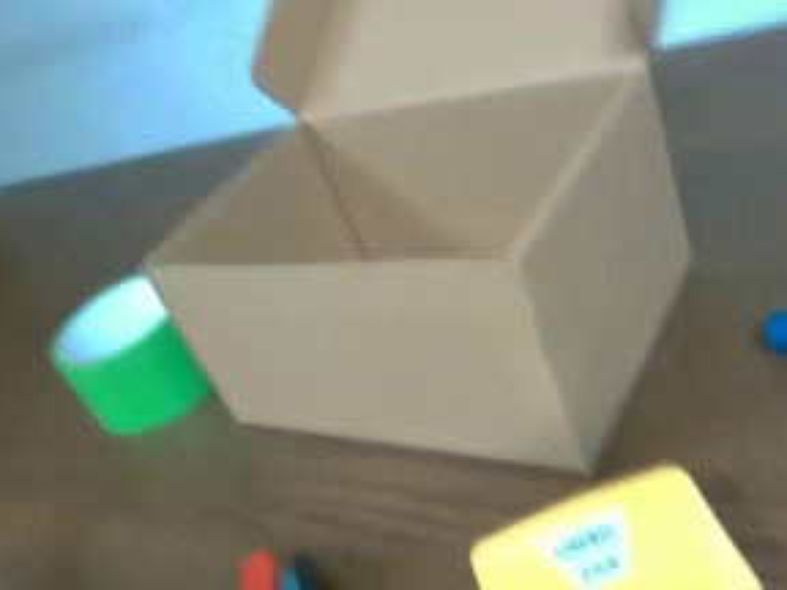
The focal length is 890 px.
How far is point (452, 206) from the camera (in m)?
0.460
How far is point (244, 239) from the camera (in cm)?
44.5
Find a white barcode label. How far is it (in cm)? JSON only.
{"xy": [591, 544], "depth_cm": 29.2}
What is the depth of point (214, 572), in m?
0.381
